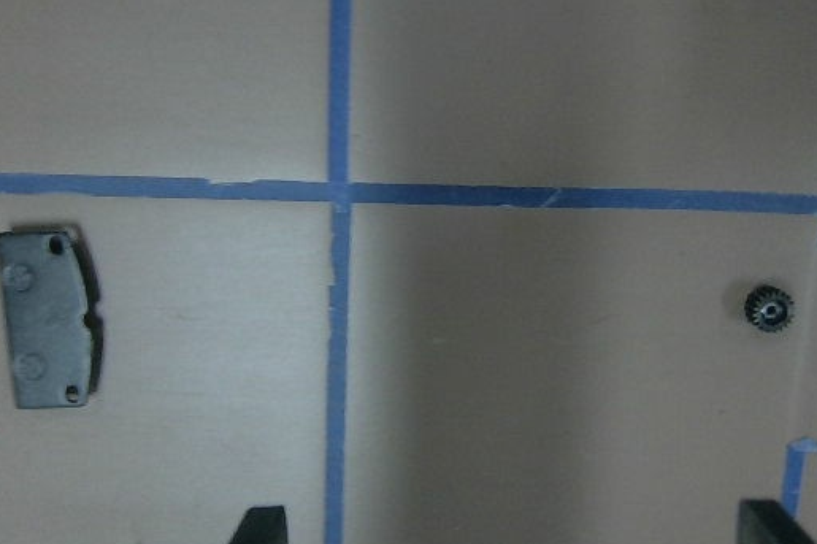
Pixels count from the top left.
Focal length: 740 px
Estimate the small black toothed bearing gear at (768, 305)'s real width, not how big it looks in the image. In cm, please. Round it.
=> 2 cm wide.
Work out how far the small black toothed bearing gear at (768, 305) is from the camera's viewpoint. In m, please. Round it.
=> Maybe 0.36 m.
